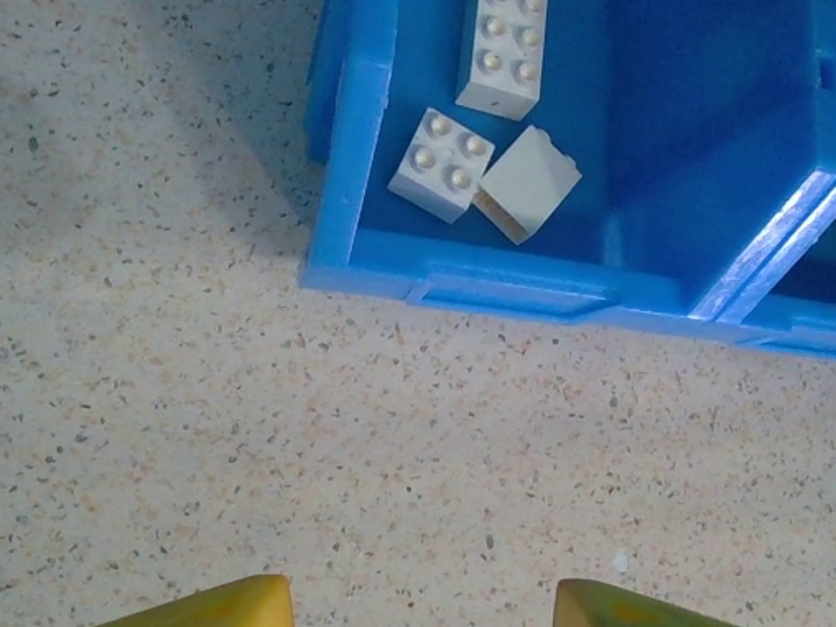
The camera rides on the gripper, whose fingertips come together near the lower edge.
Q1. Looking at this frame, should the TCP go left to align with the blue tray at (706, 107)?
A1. no

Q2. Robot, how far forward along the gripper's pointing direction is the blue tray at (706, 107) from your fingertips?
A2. 19.7 centimetres

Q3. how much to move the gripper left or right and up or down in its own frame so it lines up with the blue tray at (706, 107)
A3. 10.7 centimetres to the right, 5.4 centimetres up

